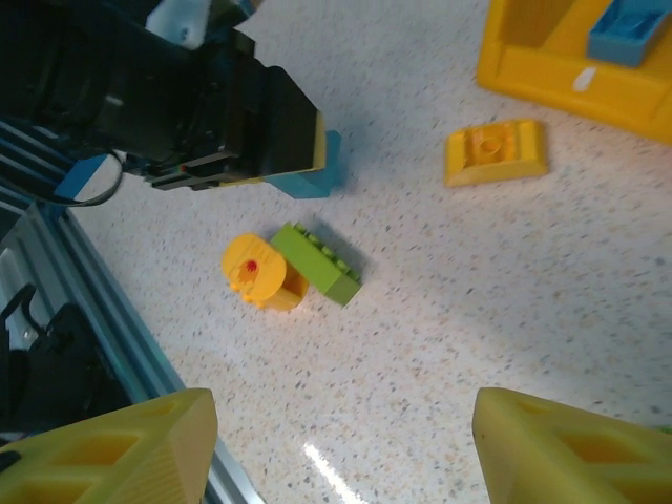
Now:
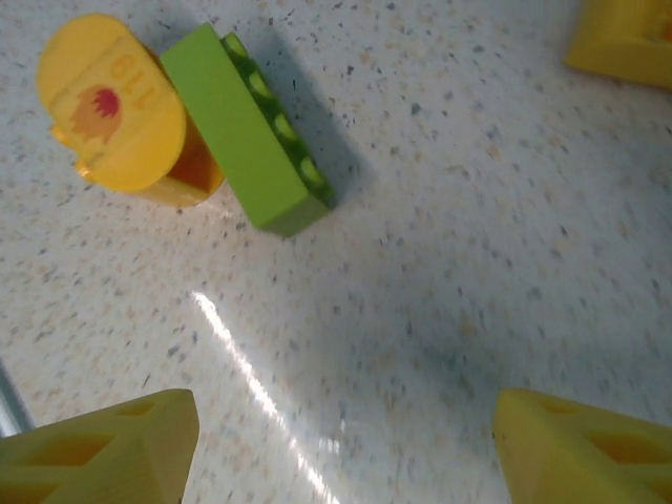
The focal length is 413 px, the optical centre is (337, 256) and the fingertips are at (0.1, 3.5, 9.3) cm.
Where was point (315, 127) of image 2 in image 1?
[345, 251]
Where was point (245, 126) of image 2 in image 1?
[310, 256]
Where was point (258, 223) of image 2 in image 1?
[324, 292]
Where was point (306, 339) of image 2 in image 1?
[364, 354]
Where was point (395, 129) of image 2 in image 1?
[381, 240]
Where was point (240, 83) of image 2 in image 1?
[305, 240]
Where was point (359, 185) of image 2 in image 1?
[371, 270]
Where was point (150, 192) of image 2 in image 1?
[274, 302]
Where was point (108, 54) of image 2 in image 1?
[249, 247]
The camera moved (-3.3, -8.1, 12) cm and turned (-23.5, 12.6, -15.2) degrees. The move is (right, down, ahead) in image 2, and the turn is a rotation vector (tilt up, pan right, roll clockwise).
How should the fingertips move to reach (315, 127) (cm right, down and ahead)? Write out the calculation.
Same point in image 1: (345, 251)
Lens distortion: small
Without the rotation = (345, 251) rotated by (23.5, -12.6, 15.2) degrees = (275, 59)
Parallax in y = 59 - 127 = -68 px
Pixels from centre = 59 - 256 = -197 px
Depth = (focal length · move down - pixels from centre · move ahead) / parallax = (413 · (-8.1) - (-197) · 12) / (-68) = (-3345.3 - (-2364)) / (-68) = -981.3 / (-68) = 14.4 cm
Right of the camera = (x - centre x) · depth / focal length = (315 - 337) · 14.4 / 413 = -0.8 cm
Down from the camera = (y - centre y) · depth / focal length = (127 - 256) · 14.4 / 413 = -4.5 cm
Offset = (right, down, depth) - fingertips = (-0.8, -4.5, 14.4) - (0.1, 3.5, 9.3) = (-0.9, -8.0, 5.1) cm
Between the fingers? no
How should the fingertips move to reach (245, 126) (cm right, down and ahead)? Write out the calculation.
Same point in image 1: (310, 256)
Lens distortion: small
Without the rotation = (310, 256) rotated by (23.5, -12.6, 15.2) degrees = (234, 52)
Parallax in y = 52 - 126 = -74 px
Pixels from centre = 52 - 256 = -204 px
Depth = (focal length · move down - pixels from centre · move ahead) / parallax = (413 · (-8.1) - (-204) · 12) / (-74) = (-3345.3 - (-2448)) / (-74) = -897.3 / (-74) = 12.1 cm
Right of the camera = (x - centre x) · depth / focal length = (245 - 337) · 12.1 / 413 = -2.7 cm
Down from the camera = (y - centre y) · depth / focal length = (126 - 256) · 12.1 / 413 = -3.8 cm
Offset = (right, down, depth) - fingertips = (-2.7, -3.8, 12.1) - (0.1, 3.5, 9.3) = (-2.8, -7.3, 2.8) cm
Between the fingers? no
